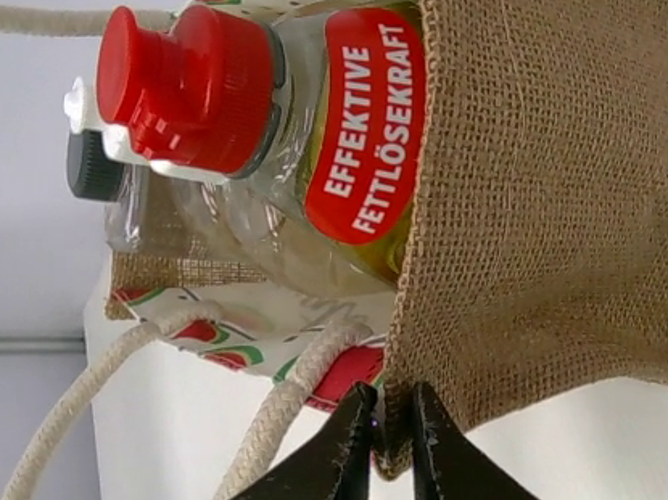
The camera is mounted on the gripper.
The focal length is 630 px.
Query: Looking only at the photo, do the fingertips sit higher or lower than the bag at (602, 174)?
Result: Lower
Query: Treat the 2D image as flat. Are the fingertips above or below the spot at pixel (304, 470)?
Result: Above
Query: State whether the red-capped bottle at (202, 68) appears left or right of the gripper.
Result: Left
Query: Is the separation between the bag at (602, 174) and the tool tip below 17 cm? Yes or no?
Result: Yes
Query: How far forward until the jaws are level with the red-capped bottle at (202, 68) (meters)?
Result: 0.022 m
